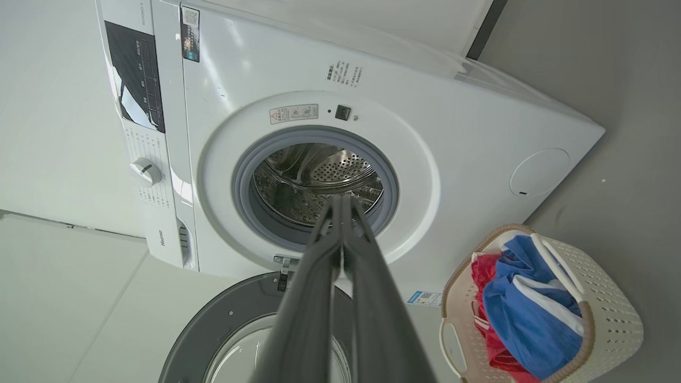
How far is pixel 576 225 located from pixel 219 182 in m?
0.694

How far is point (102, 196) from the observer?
1327 millimetres

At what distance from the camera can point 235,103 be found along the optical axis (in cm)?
40.5

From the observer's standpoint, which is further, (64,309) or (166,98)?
(64,309)

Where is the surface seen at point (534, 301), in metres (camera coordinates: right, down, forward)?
(0.311, 0.178, 0.404)

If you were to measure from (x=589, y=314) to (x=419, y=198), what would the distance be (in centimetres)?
30.6

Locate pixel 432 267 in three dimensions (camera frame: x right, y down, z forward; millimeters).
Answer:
(238, 198, 661)

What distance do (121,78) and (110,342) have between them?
1292mm

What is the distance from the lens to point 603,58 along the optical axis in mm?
491

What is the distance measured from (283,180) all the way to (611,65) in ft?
2.988

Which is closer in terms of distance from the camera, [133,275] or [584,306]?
[584,306]

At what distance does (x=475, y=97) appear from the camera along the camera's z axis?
40.1 cm

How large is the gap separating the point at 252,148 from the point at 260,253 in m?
0.298

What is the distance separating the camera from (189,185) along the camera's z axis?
507 mm

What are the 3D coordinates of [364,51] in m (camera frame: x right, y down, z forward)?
(0.036, -0.192, 0.364)

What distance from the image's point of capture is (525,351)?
1.323 feet

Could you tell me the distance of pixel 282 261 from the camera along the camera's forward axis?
2.182 ft

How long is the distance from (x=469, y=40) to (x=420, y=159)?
655 mm

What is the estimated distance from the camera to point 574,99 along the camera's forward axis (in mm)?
537

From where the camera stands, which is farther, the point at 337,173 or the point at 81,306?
the point at 81,306

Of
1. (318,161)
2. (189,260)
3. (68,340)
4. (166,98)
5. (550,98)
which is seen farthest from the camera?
(68,340)

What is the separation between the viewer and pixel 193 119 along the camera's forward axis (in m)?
0.423

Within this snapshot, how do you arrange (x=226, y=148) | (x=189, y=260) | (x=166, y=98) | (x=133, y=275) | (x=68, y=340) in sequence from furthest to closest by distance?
(x=133, y=275) > (x=68, y=340) > (x=189, y=260) > (x=226, y=148) > (x=166, y=98)
